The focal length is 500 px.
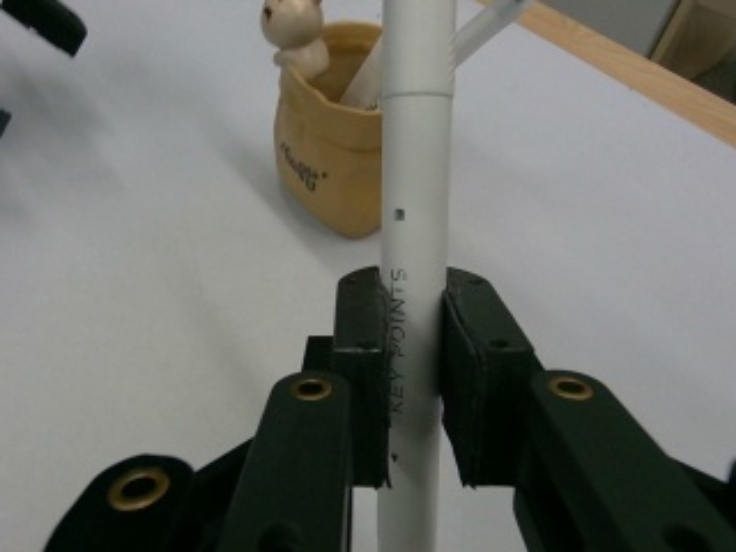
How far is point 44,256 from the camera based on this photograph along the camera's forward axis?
239mm

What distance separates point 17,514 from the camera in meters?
0.171

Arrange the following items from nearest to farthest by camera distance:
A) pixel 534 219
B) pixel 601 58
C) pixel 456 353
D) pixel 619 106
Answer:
1. pixel 456 353
2. pixel 534 219
3. pixel 619 106
4. pixel 601 58

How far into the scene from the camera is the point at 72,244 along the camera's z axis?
0.803 ft

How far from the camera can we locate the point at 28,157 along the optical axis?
0.921ft

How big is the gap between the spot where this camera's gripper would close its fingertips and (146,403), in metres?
0.137

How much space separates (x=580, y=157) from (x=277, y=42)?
0.204 m

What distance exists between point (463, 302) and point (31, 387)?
0.193 meters

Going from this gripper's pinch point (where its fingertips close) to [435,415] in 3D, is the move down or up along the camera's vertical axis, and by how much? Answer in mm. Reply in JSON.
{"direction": "down", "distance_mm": 20}

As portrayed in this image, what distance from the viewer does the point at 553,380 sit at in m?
0.070

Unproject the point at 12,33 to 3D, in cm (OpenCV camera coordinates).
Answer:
(-25.9, -17.7, 36.0)

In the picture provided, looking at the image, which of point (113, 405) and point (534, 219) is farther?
point (534, 219)

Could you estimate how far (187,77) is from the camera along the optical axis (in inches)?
13.43

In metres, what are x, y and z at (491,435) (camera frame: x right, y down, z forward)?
(0.018, 0.024, 0.075)

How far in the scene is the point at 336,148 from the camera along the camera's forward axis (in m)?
0.215

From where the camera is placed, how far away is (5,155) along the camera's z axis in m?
0.281

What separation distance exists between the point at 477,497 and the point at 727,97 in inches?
71.65

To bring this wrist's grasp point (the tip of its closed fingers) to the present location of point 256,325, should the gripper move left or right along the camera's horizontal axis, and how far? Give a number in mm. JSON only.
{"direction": "left", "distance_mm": 58}

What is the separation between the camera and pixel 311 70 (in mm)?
215

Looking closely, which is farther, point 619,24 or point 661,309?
point 619,24

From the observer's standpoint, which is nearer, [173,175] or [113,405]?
[113,405]

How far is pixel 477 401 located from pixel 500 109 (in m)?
0.309

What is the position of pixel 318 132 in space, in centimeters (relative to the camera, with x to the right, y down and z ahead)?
(-2.1, -6.2, 21.6)

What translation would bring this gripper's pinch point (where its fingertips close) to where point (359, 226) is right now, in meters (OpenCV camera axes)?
(-0.012, -0.031, 0.137)

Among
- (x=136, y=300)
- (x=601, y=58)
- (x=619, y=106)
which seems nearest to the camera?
(x=136, y=300)

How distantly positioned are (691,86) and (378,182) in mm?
349

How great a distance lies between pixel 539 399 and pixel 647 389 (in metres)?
0.186
